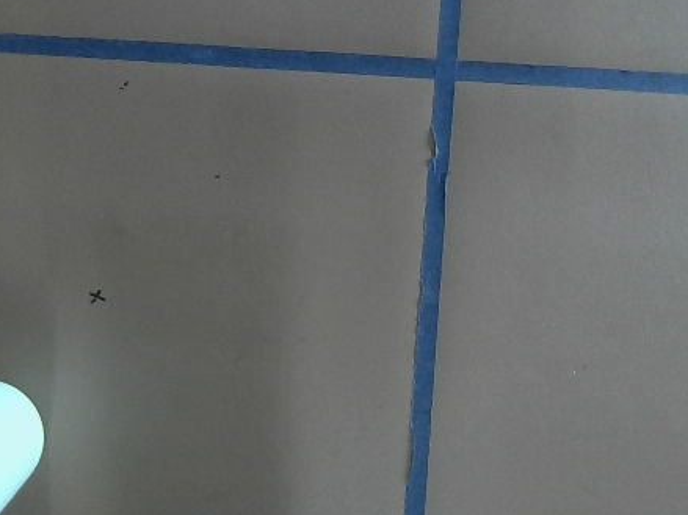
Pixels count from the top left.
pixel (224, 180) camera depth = 35.8 cm
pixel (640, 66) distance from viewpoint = 35.2 cm
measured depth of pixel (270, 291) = 36.0 cm
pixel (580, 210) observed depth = 35.6 cm
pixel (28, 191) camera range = 36.0 cm
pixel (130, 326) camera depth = 36.2 cm
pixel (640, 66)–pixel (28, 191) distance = 30.8 cm
